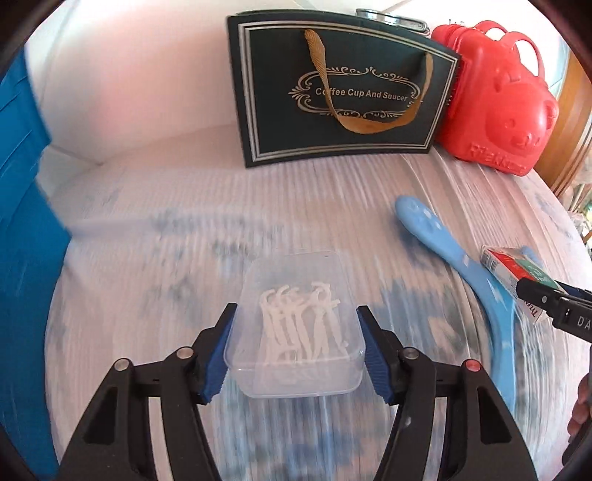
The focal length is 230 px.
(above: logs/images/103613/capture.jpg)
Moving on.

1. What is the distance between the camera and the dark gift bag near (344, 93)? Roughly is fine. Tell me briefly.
188 mm from the camera.
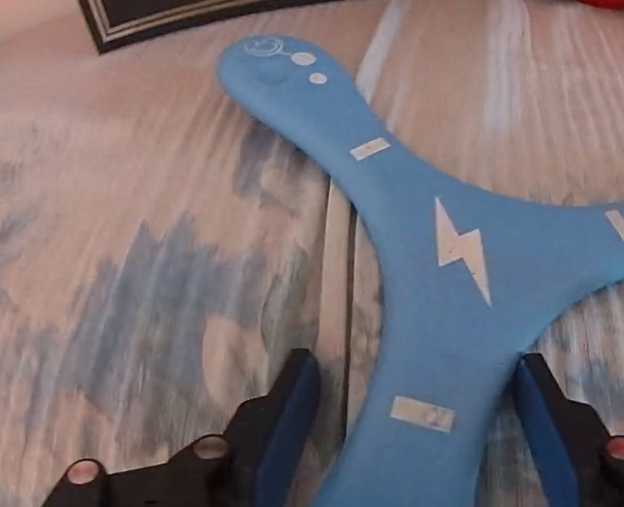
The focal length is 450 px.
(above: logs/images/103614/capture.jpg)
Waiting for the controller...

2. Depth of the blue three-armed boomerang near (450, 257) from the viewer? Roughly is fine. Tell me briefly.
Somewhere near 128 mm.
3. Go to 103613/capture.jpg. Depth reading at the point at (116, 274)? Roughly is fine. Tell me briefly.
I'd estimate 181 mm.
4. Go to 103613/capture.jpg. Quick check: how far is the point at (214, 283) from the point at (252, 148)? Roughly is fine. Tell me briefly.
About 152 mm.
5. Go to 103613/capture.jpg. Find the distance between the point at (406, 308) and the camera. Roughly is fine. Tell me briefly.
Its depth is about 169 mm.
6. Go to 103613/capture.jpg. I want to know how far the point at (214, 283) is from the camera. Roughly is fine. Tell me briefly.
181 mm.
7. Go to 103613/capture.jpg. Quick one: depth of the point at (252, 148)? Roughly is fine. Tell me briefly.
Its depth is about 233 mm.
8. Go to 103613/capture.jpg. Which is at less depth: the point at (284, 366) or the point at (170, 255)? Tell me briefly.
That would be the point at (284, 366).
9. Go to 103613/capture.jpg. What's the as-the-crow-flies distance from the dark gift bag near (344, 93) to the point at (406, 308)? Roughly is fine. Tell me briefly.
~214 mm
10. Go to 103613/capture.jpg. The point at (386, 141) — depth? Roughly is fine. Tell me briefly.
It's 256 mm away.
